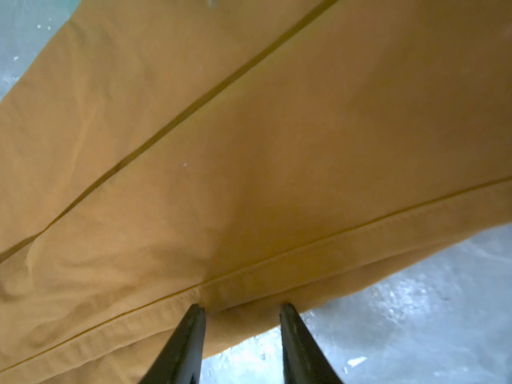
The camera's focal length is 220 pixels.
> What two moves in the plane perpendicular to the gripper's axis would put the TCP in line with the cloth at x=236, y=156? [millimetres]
Move the gripper 1 millimetre left and 56 millimetres up.
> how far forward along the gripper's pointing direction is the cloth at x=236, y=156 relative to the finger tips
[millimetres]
Something like 38 millimetres.
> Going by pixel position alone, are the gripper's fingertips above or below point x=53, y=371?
The gripper's fingertips appear above point x=53, y=371 in the picture.
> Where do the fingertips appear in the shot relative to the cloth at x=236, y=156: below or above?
The fingertips appear below the cloth at x=236, y=156 in the shot.
